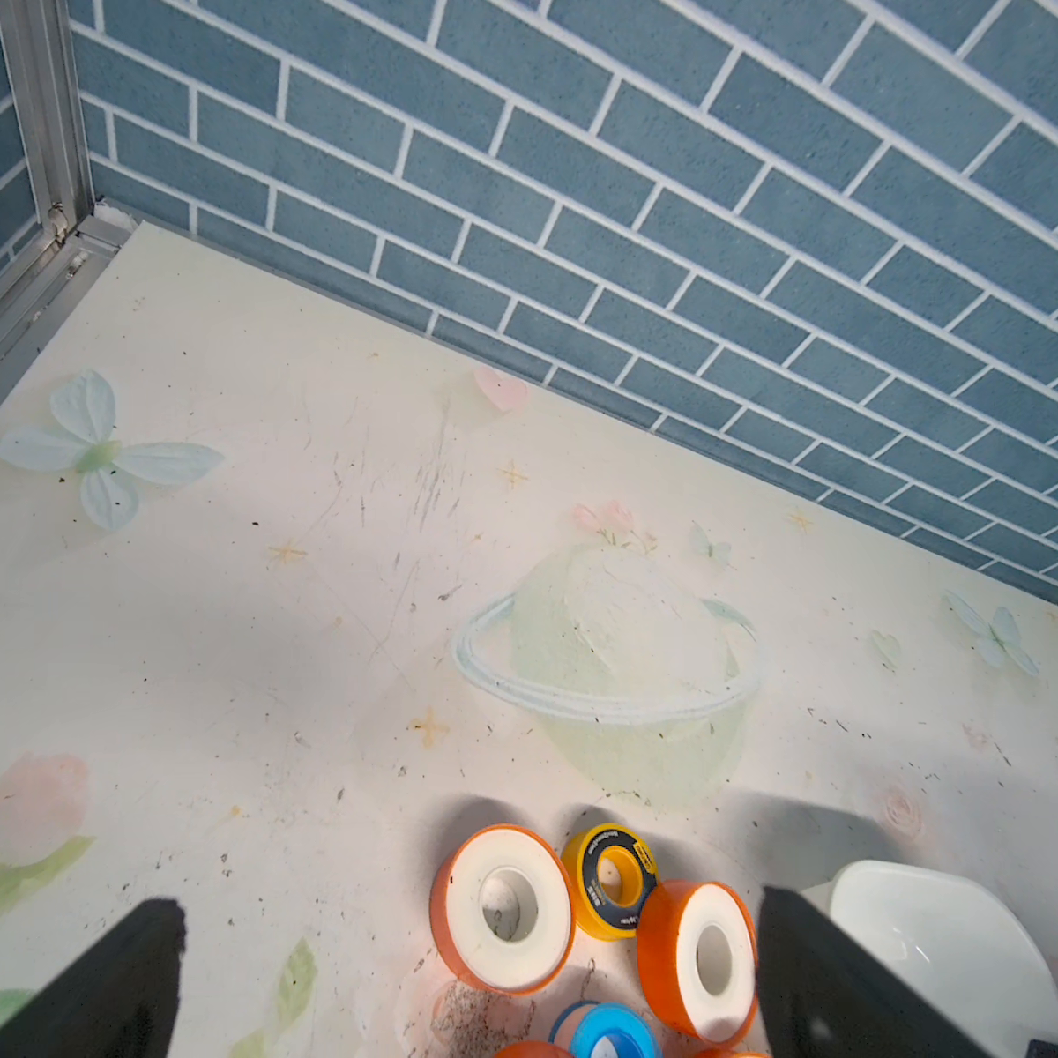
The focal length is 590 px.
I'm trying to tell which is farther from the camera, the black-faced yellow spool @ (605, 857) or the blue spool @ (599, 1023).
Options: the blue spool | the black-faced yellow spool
the black-faced yellow spool
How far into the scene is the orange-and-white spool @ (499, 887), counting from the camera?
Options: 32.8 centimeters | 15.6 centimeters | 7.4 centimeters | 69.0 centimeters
32.8 centimeters
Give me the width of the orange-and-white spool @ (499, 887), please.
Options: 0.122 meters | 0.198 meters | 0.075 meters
0.075 meters
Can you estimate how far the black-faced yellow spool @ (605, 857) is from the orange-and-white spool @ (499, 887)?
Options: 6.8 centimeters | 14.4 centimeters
6.8 centimeters
